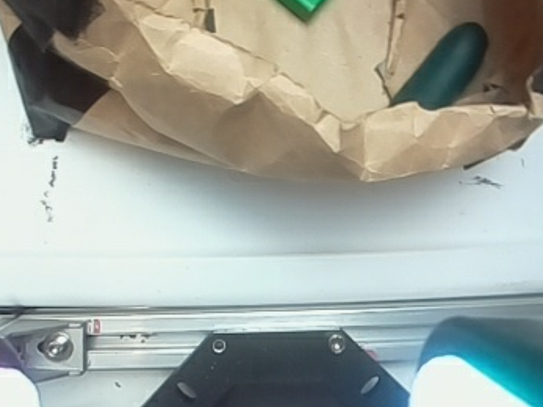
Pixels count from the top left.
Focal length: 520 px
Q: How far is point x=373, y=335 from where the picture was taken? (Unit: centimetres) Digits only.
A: 28.8
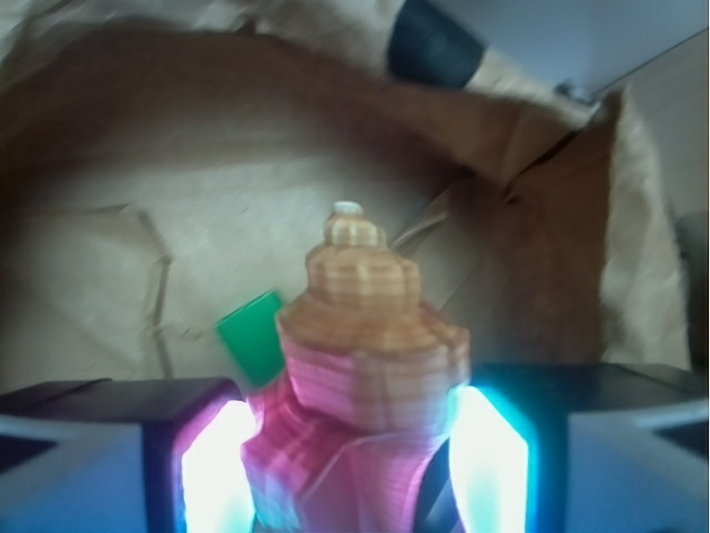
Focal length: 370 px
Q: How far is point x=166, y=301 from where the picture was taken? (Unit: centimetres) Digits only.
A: 15.9
